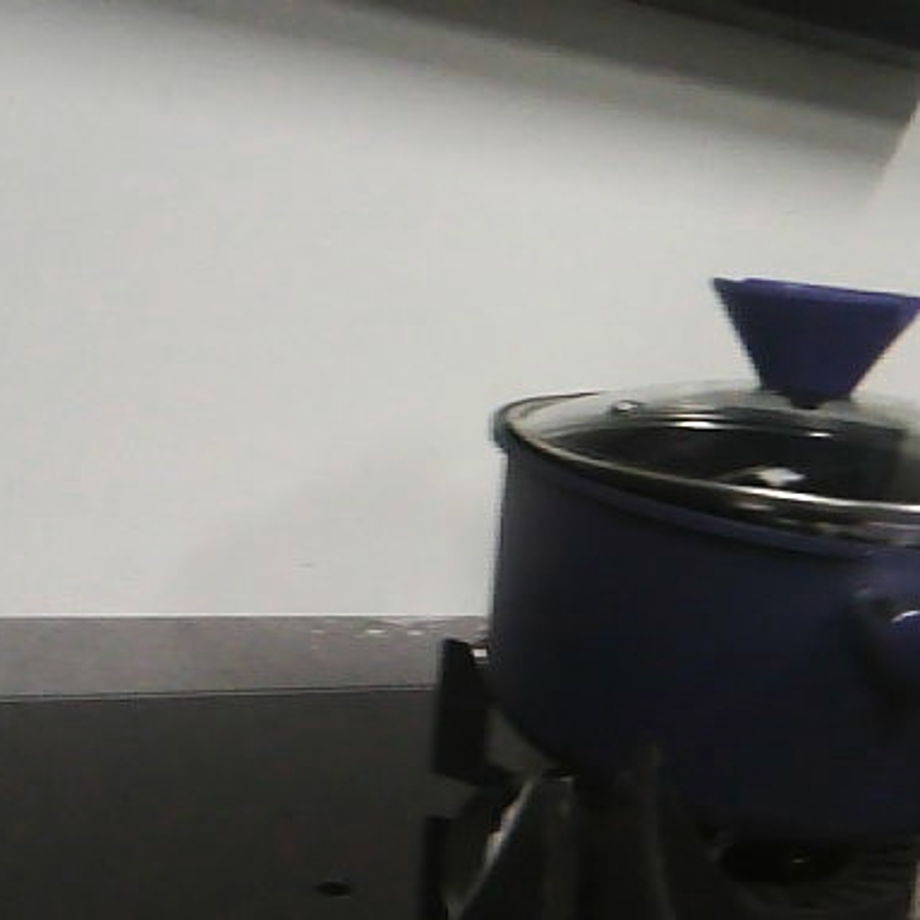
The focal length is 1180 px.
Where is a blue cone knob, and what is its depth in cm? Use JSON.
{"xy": [815, 336], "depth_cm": 32.7}
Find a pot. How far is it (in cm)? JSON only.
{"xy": [743, 648], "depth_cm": 28.6}
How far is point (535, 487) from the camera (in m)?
0.317
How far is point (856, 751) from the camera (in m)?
0.293
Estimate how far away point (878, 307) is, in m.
0.325
